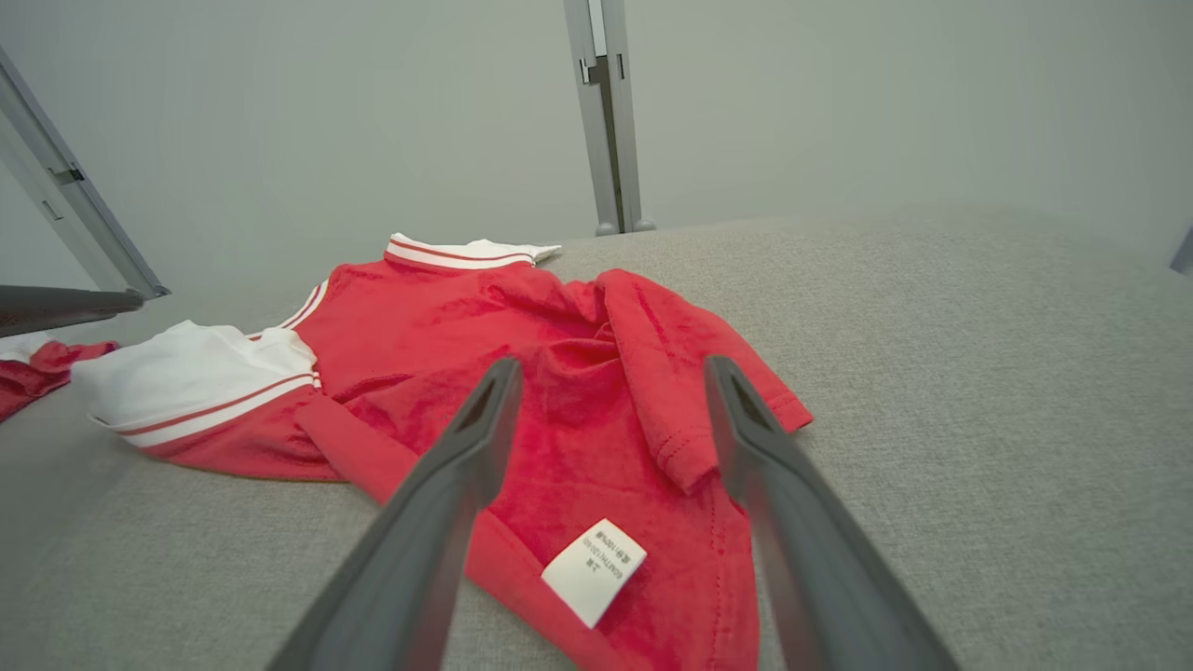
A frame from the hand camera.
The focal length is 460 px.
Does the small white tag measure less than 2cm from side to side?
No
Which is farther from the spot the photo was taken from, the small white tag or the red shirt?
I'd go with the red shirt.
